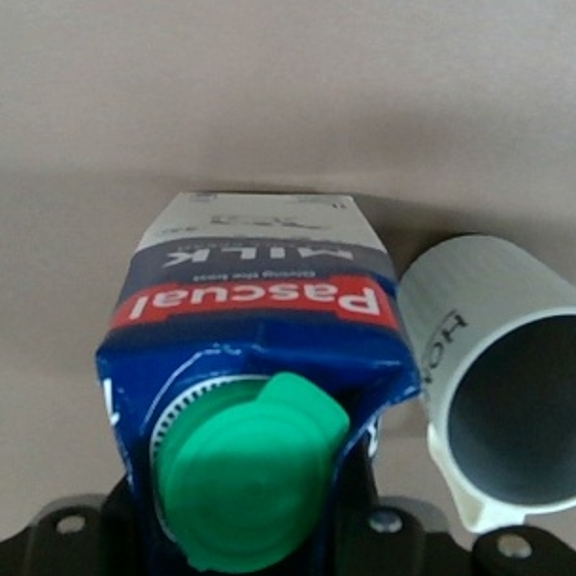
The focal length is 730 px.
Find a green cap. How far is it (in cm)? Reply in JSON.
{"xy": [248, 471], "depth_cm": 12.2}
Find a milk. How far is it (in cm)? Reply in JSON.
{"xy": [259, 321], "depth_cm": 13.6}
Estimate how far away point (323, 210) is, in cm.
26.1
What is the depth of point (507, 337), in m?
0.337
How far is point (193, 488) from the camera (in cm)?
12.1
